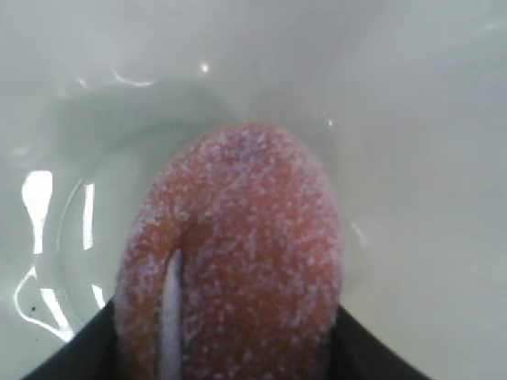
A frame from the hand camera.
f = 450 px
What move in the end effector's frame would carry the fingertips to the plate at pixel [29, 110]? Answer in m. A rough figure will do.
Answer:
0.06 m to the left; 0.05 m up; 0.03 m forward
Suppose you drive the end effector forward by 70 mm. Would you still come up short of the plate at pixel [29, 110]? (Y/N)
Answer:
N
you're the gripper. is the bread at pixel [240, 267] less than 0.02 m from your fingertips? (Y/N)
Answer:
N
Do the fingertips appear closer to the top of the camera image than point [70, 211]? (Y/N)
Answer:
N
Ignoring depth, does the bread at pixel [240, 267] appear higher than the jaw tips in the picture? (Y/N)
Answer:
Y
